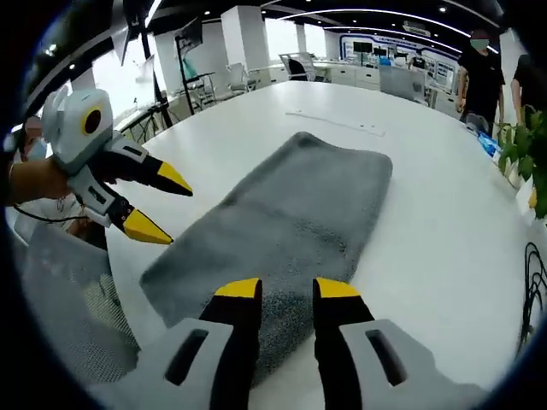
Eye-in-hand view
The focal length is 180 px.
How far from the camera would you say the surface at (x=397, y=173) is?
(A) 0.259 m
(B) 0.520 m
A
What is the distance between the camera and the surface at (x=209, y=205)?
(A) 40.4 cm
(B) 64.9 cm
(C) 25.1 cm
C
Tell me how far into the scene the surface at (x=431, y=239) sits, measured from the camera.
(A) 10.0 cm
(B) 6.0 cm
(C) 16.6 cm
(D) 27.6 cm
C
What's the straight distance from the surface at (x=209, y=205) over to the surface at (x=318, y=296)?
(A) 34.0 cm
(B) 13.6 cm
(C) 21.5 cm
C
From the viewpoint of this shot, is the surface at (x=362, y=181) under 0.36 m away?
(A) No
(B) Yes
B
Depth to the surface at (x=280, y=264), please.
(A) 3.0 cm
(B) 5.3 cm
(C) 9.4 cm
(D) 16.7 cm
D
